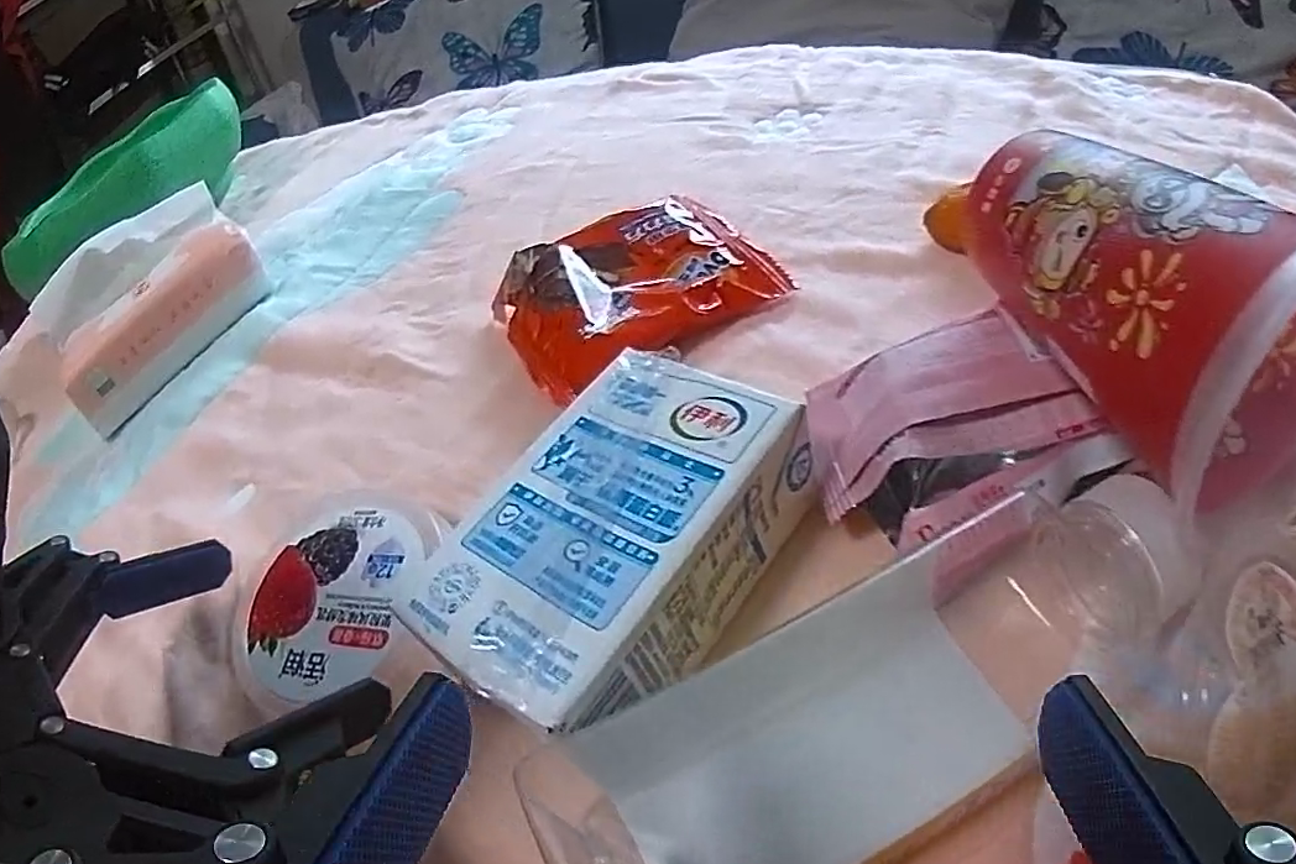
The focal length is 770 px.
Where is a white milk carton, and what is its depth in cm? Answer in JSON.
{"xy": [626, 518], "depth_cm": 18.5}
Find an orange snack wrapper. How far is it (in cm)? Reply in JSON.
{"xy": [638, 289], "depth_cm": 28.8}
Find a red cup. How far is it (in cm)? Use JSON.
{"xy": [1195, 320], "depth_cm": 13.3}
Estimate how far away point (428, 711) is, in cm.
9.9
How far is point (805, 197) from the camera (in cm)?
34.8
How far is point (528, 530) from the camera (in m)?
0.186
